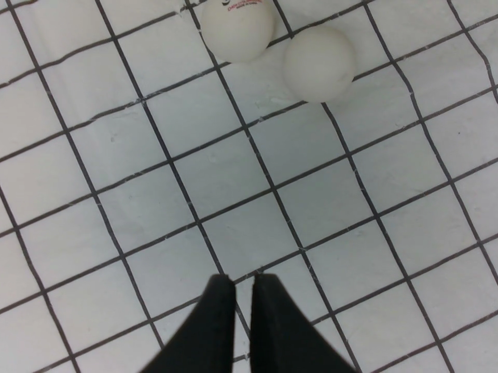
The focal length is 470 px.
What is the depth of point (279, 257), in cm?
26.5
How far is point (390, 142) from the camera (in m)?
0.27
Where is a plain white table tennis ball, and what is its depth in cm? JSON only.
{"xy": [318, 61], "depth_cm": 24.3}
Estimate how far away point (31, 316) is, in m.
0.26
